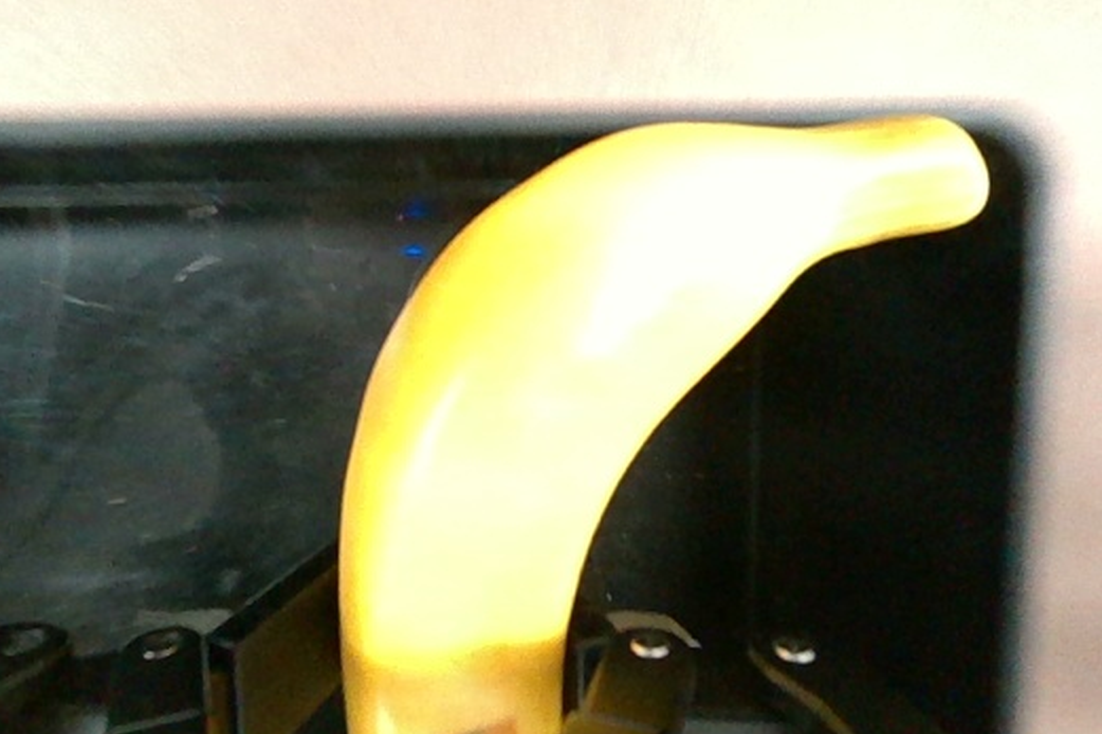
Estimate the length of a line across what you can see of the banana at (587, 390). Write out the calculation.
Physical size ≈ 9.7 cm
Opposite edges: (347, 703), (791, 127)
Size in pixels = √((791 − 347)² + (703 − 127)²) = 727 px
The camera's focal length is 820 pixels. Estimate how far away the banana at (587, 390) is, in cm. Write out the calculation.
Depth = focal length × physical size ÷ size in pixels = 820 × 9.7 ÷ 727 = 10.9 cm
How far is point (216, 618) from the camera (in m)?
0.225
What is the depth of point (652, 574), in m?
0.233
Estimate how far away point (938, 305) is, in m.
0.172
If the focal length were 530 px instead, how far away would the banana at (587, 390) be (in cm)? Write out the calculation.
Depth = focal length × physical size ÷ size in pixels = 530 × 9.7 ÷ 727 = 7.1 cm
